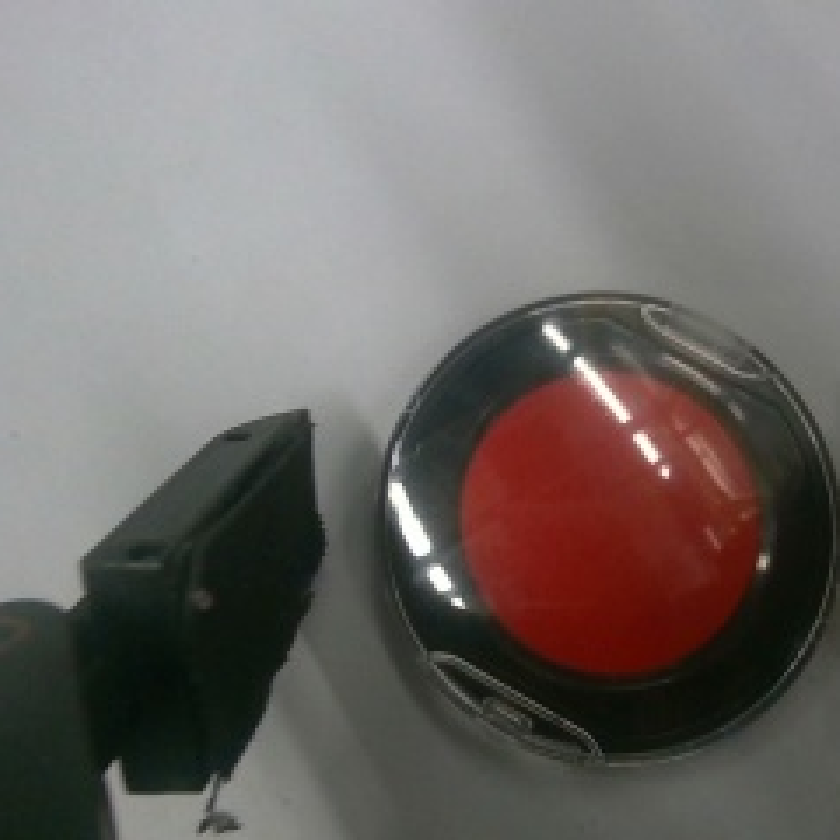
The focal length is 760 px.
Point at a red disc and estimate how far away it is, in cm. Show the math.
Position in the image: (610, 488)
Edges: (502, 414), (715, 627)
Apparent span = √((715 - 502)² + (627 - 414)²) = 301 px
Real span ≈ 3.9 cm
Depth = focal length · real span / apparent span = 760 · 3.9 / 301 = 9.8 cm
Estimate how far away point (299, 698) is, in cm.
10.1
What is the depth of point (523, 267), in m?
0.116
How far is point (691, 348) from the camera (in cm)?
10.6
